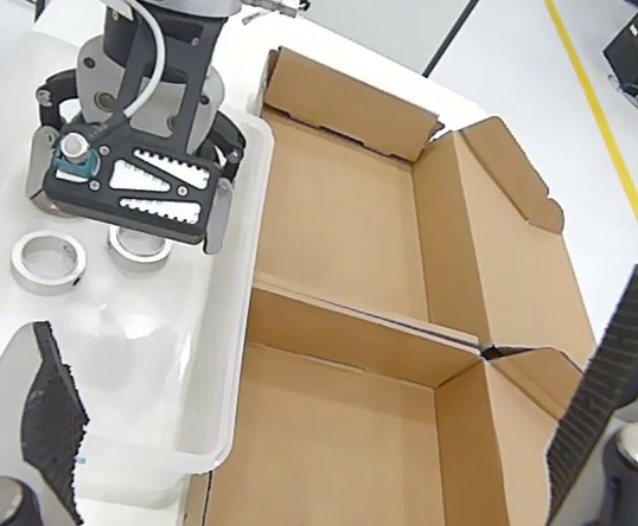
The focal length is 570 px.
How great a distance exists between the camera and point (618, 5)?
184.83 inches

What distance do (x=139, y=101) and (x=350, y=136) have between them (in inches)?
17.29

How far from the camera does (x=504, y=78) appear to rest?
2944mm

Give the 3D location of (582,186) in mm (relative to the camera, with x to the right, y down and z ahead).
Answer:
(1184, -349, 2546)

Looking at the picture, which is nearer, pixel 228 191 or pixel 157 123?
pixel 157 123

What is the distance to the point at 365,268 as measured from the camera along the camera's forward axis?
1.869ft

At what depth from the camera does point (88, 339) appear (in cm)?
41.2

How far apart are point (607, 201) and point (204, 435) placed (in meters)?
2.620

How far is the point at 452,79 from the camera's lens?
2710 millimetres

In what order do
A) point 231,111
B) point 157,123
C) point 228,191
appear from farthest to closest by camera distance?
point 231,111 > point 228,191 > point 157,123

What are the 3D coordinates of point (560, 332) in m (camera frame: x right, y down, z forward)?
(0.273, 0.082, 0.641)

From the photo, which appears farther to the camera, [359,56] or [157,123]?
[359,56]

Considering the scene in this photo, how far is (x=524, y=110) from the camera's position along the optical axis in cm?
278.8

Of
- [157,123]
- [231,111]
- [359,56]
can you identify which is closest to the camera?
[157,123]

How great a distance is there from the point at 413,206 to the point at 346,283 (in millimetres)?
169

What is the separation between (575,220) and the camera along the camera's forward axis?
7.619 ft

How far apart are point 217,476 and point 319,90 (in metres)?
0.432

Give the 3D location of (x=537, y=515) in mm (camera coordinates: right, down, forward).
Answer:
(157, 188, 399)

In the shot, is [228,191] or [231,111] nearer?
[228,191]

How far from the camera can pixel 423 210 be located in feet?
2.150

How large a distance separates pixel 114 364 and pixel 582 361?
0.514m

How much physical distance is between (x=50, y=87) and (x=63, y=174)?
11.3cm

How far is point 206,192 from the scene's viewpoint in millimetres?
254
